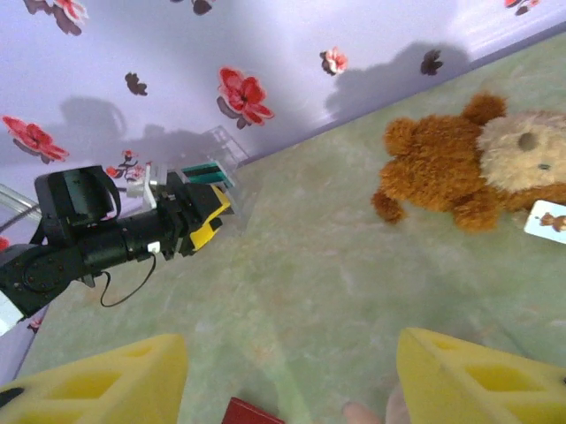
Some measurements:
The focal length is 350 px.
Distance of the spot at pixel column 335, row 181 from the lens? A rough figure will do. 0.52 m
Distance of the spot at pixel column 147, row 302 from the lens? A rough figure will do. 0.59 m
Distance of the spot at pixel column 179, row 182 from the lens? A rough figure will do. 0.48 m
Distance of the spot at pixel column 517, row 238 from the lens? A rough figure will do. 0.34 m
